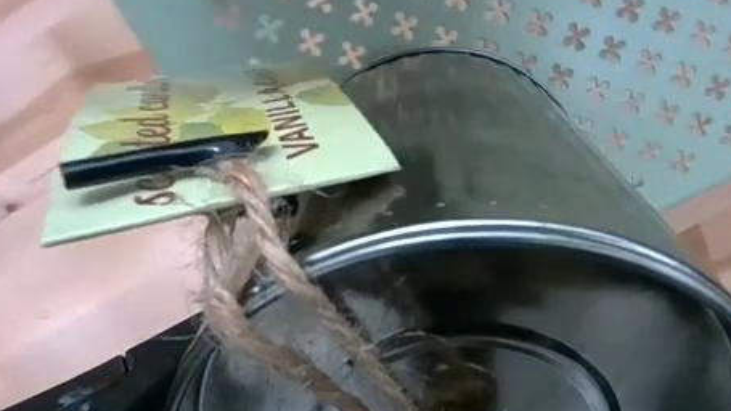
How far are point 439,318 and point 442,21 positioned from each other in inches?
3.82

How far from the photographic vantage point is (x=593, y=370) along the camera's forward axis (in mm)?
72

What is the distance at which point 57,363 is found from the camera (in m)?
0.321

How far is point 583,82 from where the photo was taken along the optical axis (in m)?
0.145

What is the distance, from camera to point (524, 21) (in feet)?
0.462

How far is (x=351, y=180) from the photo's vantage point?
73 millimetres

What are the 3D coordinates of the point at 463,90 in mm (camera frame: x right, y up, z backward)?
(21, 25, -112)

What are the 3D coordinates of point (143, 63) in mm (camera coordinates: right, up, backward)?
(-112, 72, -274)

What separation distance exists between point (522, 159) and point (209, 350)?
52mm

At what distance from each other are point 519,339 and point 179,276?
0.887 ft

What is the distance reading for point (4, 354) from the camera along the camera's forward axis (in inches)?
12.55

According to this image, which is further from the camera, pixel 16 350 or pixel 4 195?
pixel 16 350

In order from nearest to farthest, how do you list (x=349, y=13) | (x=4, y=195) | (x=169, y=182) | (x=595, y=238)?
1. (x=595, y=238)
2. (x=169, y=182)
3. (x=349, y=13)
4. (x=4, y=195)

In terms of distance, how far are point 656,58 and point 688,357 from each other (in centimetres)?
10.3

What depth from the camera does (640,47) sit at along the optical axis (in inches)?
5.60

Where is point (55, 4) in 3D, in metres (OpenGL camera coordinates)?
(-0.150, 0.097, -0.266)

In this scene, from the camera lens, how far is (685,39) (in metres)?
0.142

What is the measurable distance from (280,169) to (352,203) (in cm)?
1.4

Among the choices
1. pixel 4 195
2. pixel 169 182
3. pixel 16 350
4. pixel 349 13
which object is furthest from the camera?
pixel 16 350

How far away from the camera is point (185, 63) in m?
0.142

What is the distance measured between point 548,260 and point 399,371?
0.025 m

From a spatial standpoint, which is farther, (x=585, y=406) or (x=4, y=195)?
(x=4, y=195)
